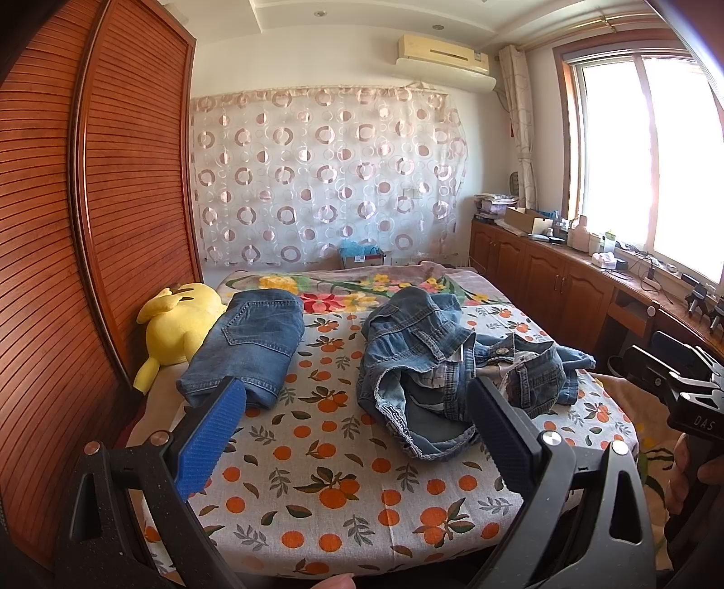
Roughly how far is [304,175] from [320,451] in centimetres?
201.3

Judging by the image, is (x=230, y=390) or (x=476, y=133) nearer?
(x=230, y=390)

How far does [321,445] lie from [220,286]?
3.922 feet

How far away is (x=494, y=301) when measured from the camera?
1263mm

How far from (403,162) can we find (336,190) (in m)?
0.572

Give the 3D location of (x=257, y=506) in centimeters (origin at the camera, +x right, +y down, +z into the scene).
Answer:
(-9.8, 19.9, 21.4)

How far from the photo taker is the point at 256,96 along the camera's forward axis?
1.578 m

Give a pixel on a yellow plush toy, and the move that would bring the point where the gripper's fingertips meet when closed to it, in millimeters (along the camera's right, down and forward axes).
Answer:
[177,325], offset (-499, 22, 537)

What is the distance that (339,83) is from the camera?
5.365ft

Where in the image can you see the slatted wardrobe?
(91,226)

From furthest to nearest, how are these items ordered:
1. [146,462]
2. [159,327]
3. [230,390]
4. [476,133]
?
[476,133]
[159,327]
[230,390]
[146,462]

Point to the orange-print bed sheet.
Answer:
(344, 490)

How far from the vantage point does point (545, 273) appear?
145.7 cm

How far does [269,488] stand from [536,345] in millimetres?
434

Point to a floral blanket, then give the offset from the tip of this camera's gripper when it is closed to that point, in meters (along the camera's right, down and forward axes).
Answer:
[344, 285], offset (-0.056, -0.136, 1.257)

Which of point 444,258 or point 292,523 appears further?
point 444,258

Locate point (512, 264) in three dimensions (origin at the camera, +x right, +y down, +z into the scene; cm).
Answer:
(113.2, -29.4, 178.2)

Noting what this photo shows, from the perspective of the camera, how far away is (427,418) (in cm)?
32.1

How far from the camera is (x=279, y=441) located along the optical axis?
294mm

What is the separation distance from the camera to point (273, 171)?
1.857 metres

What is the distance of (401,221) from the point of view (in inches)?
85.14
